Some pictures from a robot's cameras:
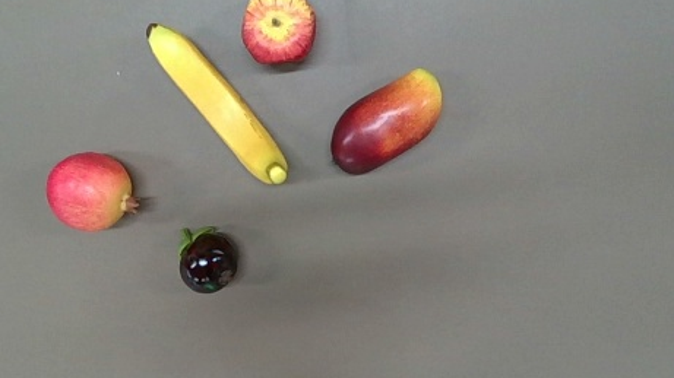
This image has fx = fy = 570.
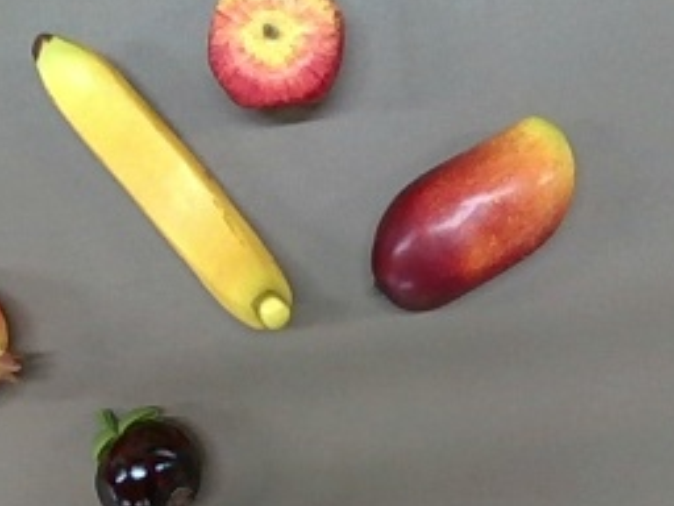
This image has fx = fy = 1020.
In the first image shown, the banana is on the left.
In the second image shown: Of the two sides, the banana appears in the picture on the left.
